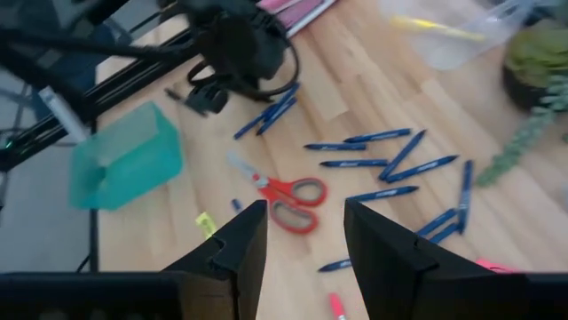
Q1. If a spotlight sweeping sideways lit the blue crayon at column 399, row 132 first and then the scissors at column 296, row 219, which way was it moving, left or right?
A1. left

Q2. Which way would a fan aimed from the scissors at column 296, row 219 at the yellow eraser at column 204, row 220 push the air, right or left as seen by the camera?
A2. left

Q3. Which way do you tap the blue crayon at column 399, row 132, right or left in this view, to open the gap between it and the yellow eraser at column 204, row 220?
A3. right

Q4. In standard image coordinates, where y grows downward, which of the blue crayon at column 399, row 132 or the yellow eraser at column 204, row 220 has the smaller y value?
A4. the blue crayon

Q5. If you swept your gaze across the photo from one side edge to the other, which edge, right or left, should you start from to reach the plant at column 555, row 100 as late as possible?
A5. left

